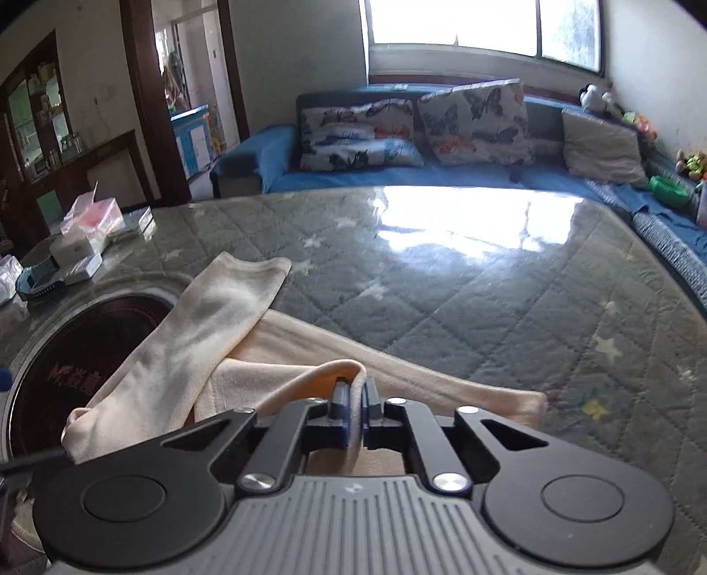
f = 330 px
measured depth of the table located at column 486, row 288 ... 25.9 centimetres
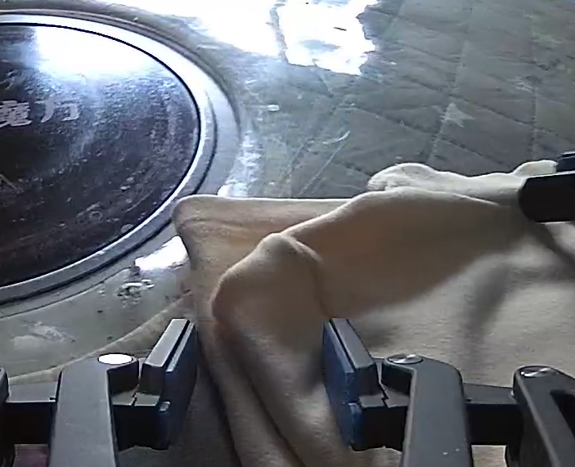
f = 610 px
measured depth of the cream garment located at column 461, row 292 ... 20.2 centimetres
